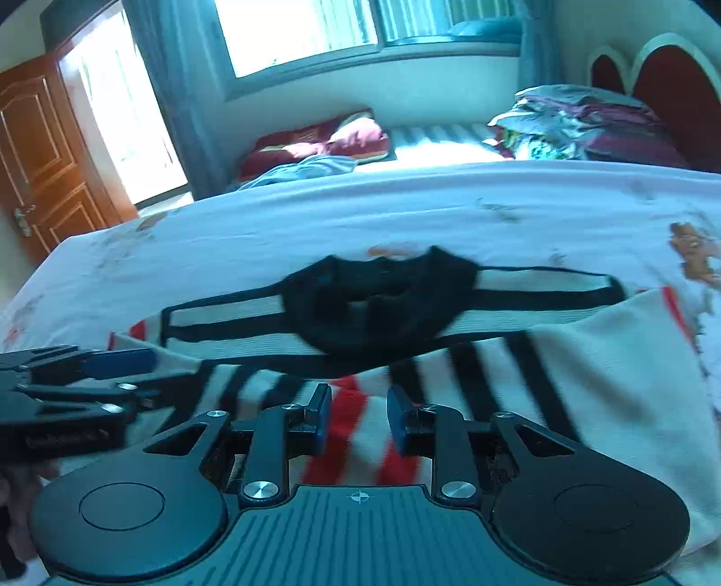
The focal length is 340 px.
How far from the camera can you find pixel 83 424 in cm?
9.2

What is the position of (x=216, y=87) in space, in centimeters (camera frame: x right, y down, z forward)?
(-79.1, -123.0, 141.9)

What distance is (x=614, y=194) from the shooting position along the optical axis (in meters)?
0.314

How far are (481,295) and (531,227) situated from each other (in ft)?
0.383

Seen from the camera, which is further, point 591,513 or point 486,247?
point 486,247

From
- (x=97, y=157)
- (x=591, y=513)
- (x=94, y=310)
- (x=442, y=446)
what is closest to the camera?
(x=591, y=513)

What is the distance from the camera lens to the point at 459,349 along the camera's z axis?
0.201 metres

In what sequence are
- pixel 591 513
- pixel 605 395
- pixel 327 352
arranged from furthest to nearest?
pixel 327 352, pixel 605 395, pixel 591 513

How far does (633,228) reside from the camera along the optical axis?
268mm

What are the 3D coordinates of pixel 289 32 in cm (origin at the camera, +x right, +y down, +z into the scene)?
(-39.8, -155.0, 135.6)

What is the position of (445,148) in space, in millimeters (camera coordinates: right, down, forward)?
(350, -673, 1245)

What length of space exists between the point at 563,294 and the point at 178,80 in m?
1.927

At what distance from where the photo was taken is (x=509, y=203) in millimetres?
327

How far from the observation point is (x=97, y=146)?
166.6 centimetres

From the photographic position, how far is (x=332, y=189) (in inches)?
16.25

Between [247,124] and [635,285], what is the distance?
1.892 meters

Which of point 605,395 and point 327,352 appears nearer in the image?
point 605,395

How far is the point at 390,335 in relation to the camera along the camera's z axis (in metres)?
0.229

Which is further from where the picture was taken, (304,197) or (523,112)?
(523,112)

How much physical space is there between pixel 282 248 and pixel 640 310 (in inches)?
13.06

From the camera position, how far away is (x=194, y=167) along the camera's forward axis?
1.587 metres

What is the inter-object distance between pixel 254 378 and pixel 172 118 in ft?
6.113

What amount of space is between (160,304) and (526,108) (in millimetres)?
1347
